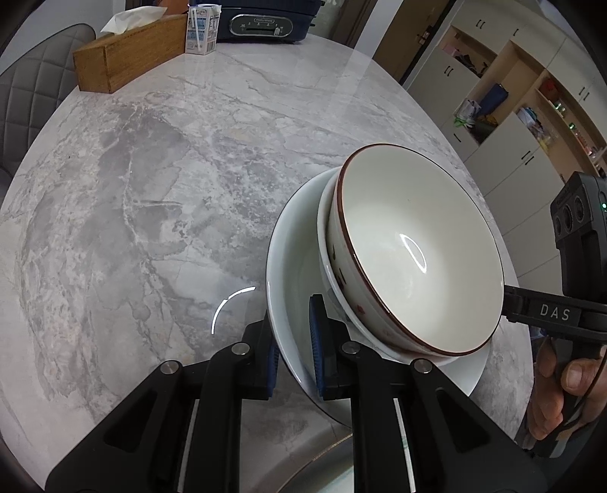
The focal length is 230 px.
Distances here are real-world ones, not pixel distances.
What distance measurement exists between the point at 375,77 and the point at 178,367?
691mm

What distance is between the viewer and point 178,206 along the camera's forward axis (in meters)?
0.186

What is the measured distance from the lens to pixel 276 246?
0.104 m

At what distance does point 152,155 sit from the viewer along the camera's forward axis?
20.1 centimetres

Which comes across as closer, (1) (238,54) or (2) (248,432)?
(2) (248,432)

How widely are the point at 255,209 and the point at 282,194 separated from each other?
0.032 m

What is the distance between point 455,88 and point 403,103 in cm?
250.7

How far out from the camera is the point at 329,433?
0.442 ft

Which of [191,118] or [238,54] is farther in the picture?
[238,54]

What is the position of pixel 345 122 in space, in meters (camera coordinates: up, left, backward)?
(0.183, -0.073, -0.315)

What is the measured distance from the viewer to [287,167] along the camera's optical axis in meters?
0.238

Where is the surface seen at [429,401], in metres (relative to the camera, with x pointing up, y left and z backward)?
(-0.045, -0.038, -0.048)

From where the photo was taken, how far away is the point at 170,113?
0.773 ft

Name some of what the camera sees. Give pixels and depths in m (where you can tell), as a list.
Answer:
- white bowl [324,242]
- dark blue appliance [265,22]
- small carton [200,28]
- white plate [292,273]
- brown-rimmed bowl [413,250]: 0.155 m
- wooden tissue box [125,52]

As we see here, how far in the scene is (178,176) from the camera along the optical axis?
7.82 inches

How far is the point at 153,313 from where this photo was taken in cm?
14.2

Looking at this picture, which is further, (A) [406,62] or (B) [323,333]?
(A) [406,62]

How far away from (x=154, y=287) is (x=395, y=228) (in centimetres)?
18.0
